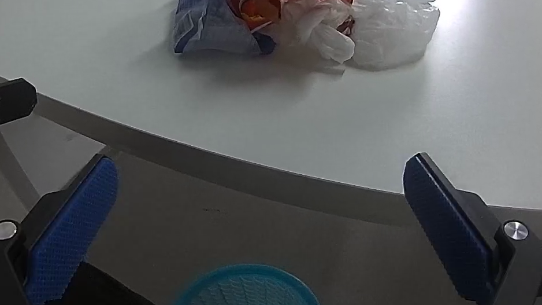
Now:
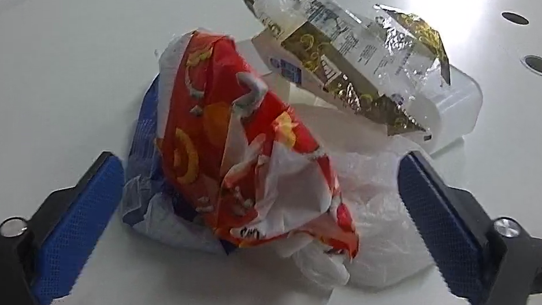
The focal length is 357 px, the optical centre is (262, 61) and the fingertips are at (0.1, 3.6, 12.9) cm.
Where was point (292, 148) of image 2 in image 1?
out of view
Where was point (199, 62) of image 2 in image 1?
out of view
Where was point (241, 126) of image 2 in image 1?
out of view
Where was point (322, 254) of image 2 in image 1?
[333, 30]
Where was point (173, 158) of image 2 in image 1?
out of view
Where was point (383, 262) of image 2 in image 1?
[377, 37]
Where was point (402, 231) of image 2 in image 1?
[388, 14]
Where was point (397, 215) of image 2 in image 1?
out of view
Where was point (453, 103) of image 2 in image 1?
out of view
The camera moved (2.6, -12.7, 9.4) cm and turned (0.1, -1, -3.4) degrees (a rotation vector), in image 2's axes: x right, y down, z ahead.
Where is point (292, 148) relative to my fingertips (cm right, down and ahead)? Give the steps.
Same point in image 1: out of view, so can't triangulate
Estimated depth ~ 13.7 cm
Right of the camera = (x - centre x) * depth / focal length = (292 - 262) * 13.7 / 357 = 1.2 cm
Down from the camera = (y - centre y) * depth / focal length = (148 - 61) * 13.7 / 357 = 3.3 cm
Offset = (right, down, depth) - fingertips = (1.2, 3.3, 13.7) - (0.1, 3.6, 12.9) = (1.1, -0.3, 0.8) cm
If I closed now, would that point be between the fingertips? maybe
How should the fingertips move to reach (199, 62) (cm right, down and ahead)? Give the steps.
Same point in image 1: out of view, so can't triangulate
Estimated depth ~ 17.4 cm
Right of the camera = (x - centre x) * depth / focal length = (199 - 262) * 17.4 / 357 = -3.1 cm
Down from the camera = (y - centre y) * depth / focal length = (62 - 61) * 17.4 / 357 = 0.0 cm
Offset = (right, down, depth) - fingertips = (-3.1, 0.0, 17.4) - (0.1, 3.6, 12.9) = (-3.2, -3.6, 4.5) cm
If I closed now, would that point be between the fingertips? no
